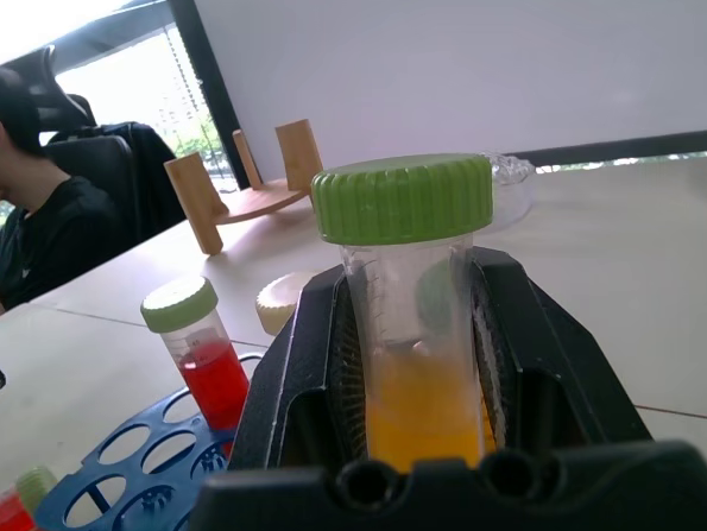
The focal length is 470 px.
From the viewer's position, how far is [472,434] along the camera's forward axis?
3.80 inches

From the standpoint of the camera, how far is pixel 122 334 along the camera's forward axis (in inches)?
18.82

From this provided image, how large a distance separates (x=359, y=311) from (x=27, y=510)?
26.7 cm

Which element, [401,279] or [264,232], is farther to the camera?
[264,232]

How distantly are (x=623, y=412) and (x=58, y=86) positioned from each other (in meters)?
1.251

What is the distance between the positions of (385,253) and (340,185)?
14 millimetres

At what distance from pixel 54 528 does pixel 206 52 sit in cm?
103.4

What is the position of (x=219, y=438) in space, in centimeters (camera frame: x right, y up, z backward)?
(-6.6, -8.5, -22.8)

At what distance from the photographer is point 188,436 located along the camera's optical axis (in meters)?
0.268

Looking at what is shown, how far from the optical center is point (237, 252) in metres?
0.642

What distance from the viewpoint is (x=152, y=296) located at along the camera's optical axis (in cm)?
22.3

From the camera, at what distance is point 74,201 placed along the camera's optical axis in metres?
0.930

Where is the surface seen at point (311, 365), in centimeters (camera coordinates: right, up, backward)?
(-0.6, -1.5, -6.9)

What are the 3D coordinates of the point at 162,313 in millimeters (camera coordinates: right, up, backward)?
(-87, -22, -210)

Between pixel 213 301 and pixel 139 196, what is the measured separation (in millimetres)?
904

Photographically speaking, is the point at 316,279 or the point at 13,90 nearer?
the point at 316,279

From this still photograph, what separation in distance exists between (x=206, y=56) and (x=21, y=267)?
591 millimetres

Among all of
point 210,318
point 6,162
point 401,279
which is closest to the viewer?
point 401,279

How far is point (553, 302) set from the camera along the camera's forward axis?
76 millimetres

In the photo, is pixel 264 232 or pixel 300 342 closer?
pixel 300 342

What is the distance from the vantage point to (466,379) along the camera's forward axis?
9.4 cm

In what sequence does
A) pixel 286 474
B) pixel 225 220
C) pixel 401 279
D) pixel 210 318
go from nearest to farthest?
1. pixel 286 474
2. pixel 401 279
3. pixel 210 318
4. pixel 225 220

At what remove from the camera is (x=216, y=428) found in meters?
0.235
